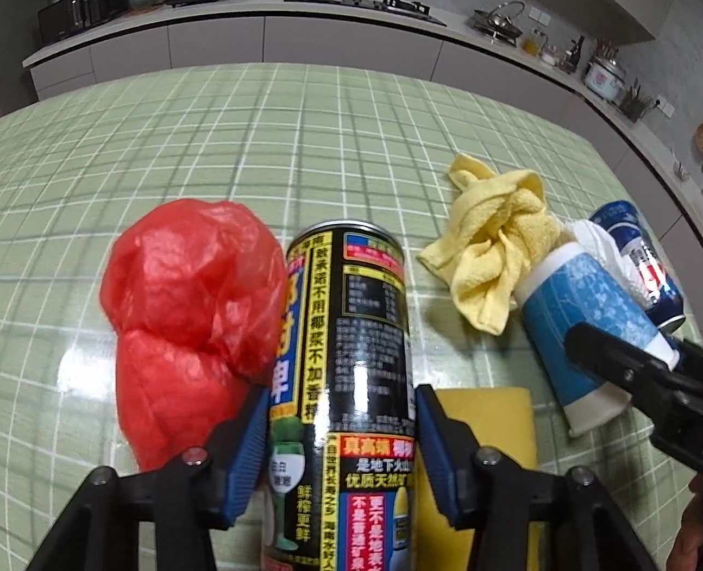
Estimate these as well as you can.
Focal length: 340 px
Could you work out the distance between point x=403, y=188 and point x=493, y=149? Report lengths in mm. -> Going straight from point x=403, y=188 to point x=493, y=149 covers 154 mm.
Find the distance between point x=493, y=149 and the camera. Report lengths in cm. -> In camera coordinates, point x=493, y=149 has a depth of 30.9 cm.
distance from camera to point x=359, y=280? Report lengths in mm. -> In this image, the depth of point x=359, y=280 is roughly 116 mm.
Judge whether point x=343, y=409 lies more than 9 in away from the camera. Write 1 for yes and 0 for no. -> 0
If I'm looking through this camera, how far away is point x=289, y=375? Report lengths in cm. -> Point x=289, y=375 sits 10.1 cm from the camera.
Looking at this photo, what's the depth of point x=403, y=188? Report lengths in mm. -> Point x=403, y=188 lies at roughly 235 mm from the camera.
